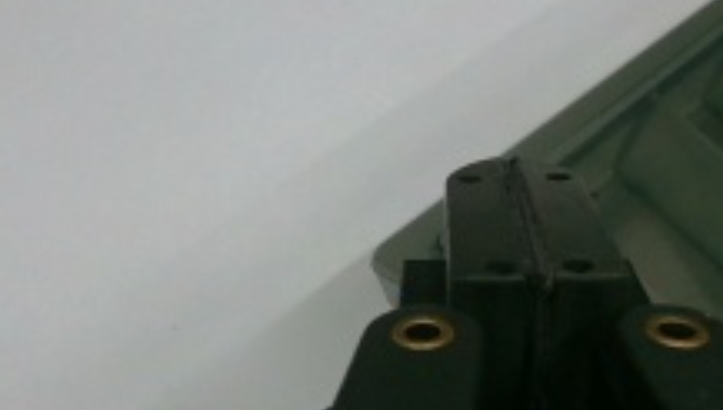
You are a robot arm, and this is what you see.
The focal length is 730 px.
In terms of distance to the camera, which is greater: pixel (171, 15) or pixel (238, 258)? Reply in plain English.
Between pixel (171, 15) and pixel (238, 258), the greater distance from the camera belongs to pixel (171, 15).

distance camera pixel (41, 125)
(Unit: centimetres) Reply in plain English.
In this image, the depth of pixel (41, 125) is roughly 26 cm.

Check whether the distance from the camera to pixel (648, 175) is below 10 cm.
No

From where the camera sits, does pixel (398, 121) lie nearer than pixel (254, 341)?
No

